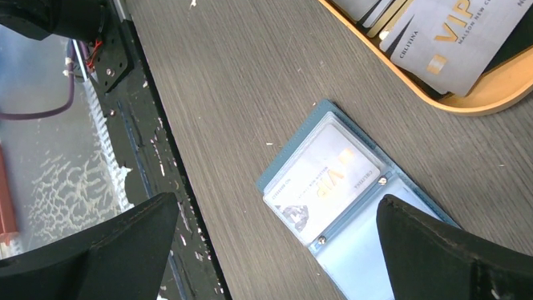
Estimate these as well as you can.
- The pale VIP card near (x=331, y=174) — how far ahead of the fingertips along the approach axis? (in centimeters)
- Approximately 8.2 centimeters.
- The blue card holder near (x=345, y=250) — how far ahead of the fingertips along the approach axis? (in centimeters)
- Approximately 3.7 centimeters.
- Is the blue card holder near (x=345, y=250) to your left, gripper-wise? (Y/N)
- N.
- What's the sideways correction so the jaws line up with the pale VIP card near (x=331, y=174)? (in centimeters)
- Right 4.2 centimeters.
